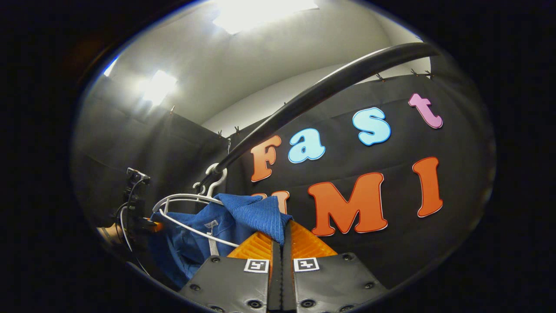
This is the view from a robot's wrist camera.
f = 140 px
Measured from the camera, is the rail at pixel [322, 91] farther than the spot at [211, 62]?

No.

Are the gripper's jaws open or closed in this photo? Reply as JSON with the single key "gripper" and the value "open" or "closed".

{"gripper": "closed"}

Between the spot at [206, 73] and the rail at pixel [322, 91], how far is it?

Around 98.2 inches.

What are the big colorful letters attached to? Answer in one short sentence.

The letters are on a black backdrop.

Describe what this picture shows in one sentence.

A fisheye view from a gripper shows blue fabric and a white hanger near a dark curved bar, with colorful letters on a black backdrop behind them.

